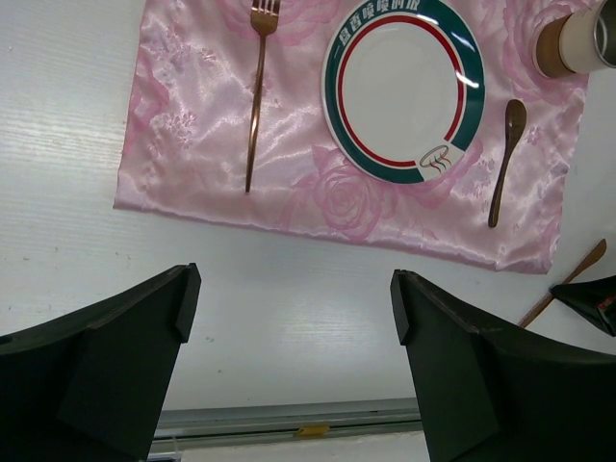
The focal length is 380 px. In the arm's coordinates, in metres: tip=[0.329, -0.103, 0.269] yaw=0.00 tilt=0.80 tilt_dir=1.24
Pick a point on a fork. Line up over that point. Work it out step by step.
Fork: at (268, 19)
Spot straight below the gripper: (225, 217)
Offset right in the image ≈ 0.044 m
Offset up in the image ≈ 0.192 m
Image right, in the arm's axes = (cos(yaw), sin(yaw)) = (cos(0.00), sin(0.00)) = (1.000, 0.000)
Image up, in the arm's axes = (-sin(yaw), cos(yaw)) = (0.000, 1.000)
Move = offset right · image right + offset up · image up = 0.044 · (1.000, 0.000) + 0.192 · (0.000, 1.000) = (0.044, 0.192) m
Target = tip + move = (0.329, -0.103) + (0.044, 0.192) = (0.373, 0.089) m
Distance to move = √(0.044² + 0.192²) = 0.197 m
Lined up before the move (within 0.02 m)? 0.197 ≥ 0.02, so no
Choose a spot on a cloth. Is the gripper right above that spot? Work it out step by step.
Cloth: at (183, 168)
Spot straight below the gripper: (225, 217)
Offset right in the image ≈ -0.038 m
Offset up in the image ≈ 0.048 m
Image right, in the arm's axes = (cos(yaw), sin(yaw)) = (cos(0.00), sin(0.00)) = (1.000, 0.000)
Image up, in the arm's axes = (-sin(yaw), cos(yaw)) = (0.000, 1.000)
Move = offset right · image right + offset up · image up = -0.038 · (1.000, 0.000) + 0.048 · (0.000, 1.000) = (-0.038, 0.048) m
Target = tip + move = (0.329, -0.103) + (-0.038, 0.048) = (0.291, -0.055) m
Distance to move = √((-0.038)² + 0.048²) = 0.061 m
Lined up (within 0.02 m)? 0.061 ≥ 0.02, so no
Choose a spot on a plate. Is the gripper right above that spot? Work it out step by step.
Plate: at (405, 86)
Spot straight below the gripper: (225, 217)
Offset right in the image ≈ 0.200 m
Offset up in the image ≈ 0.143 m
Image right, in the arm's axes = (cos(yaw), sin(yaw)) = (cos(0.00), sin(0.00)) = (1.000, 0.000)
Image up, in the arm's axes = (-sin(yaw), cos(yaw)) = (0.000, 1.000)
Move = offset right · image right + offset up · image up = 0.200 · (1.000, 0.000) + 0.143 · (0.000, 1.000) = (0.200, 0.143) m
Target = tip + move = (0.329, -0.103) + (0.200, 0.143) = (0.529, 0.040) m
Distance to move = √(0.200² + 0.143²) = 0.246 m
Lined up (within 0.02 m)? 0.246 ≥ 0.02, so no
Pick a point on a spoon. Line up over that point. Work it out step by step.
Spoon: at (516, 110)
Spot straight below the gripper: (225, 217)
Offset right in the image ≈ 0.359 m
Offset up in the image ≈ 0.127 m
Image right, in the arm's axes = (cos(yaw), sin(yaw)) = (cos(0.00), sin(0.00)) = (1.000, 0.000)
Image up, in the arm's axes = (-sin(yaw), cos(yaw)) = (0.000, 1.000)
Move = offset right · image right + offset up · image up = 0.359 · (1.000, 0.000) + 0.127 · (0.000, 1.000) = (0.359, 0.127) m
Target = tip + move = (0.329, -0.103) + (0.359, 0.127) = (0.688, 0.024) m
Distance to move = √(0.359² + 0.127²) = 0.381 m
Lined up before the move (within 0.02 m)? 0.381 ≥ 0.02, so no
